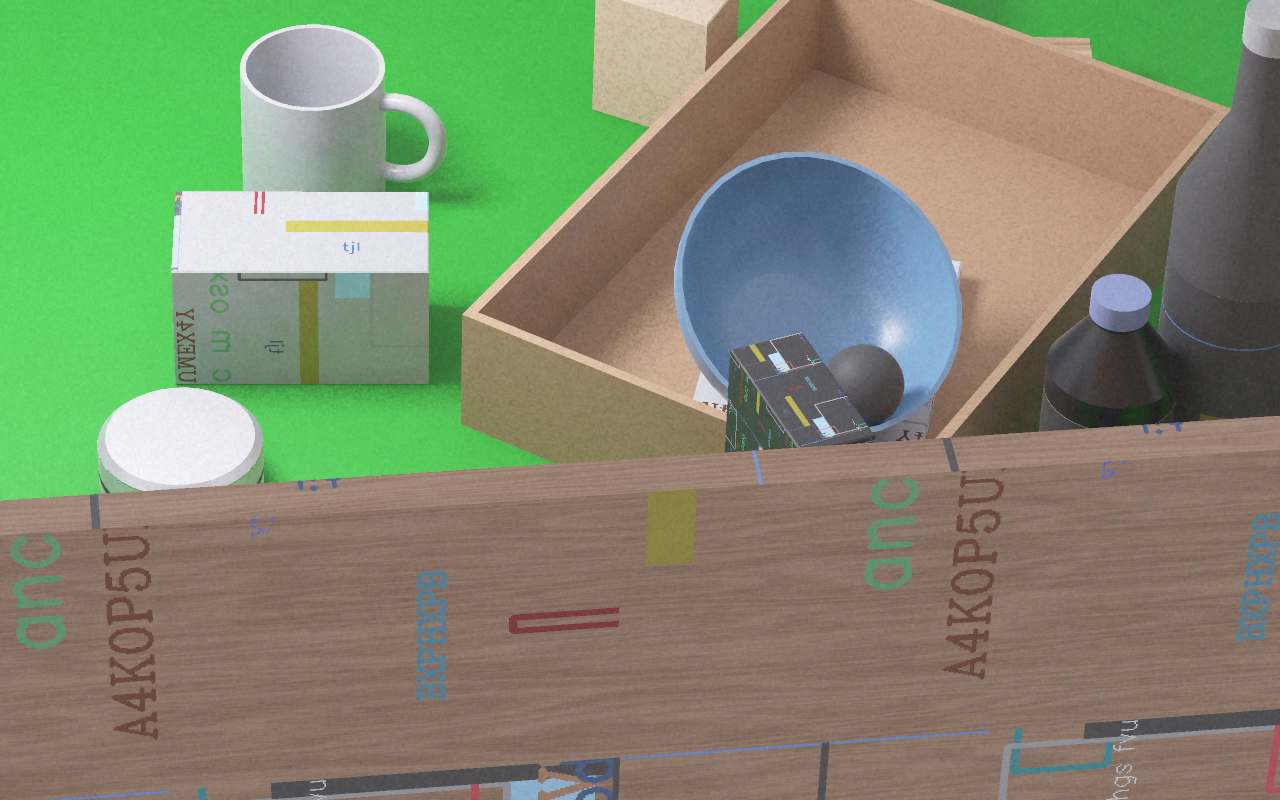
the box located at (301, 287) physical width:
0.13m
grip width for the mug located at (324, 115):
0.10m
